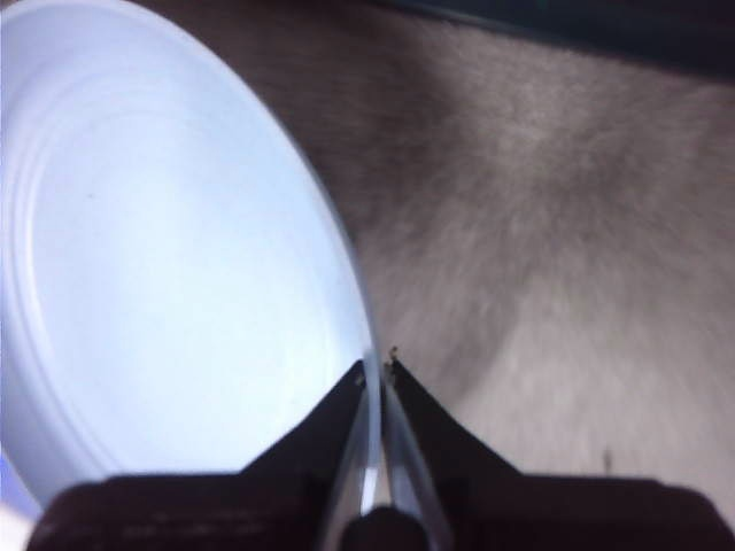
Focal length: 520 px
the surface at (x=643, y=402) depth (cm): 15.7
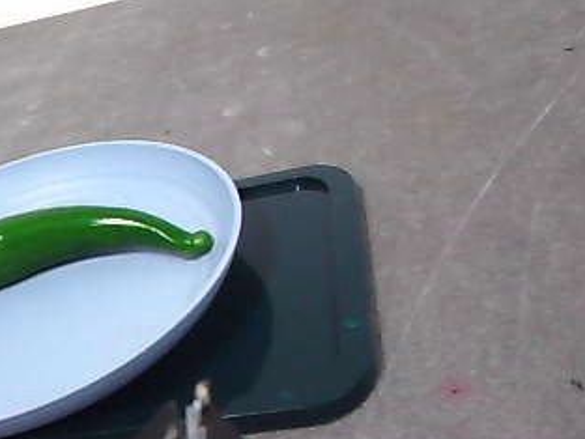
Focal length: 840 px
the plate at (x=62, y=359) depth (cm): 32.9
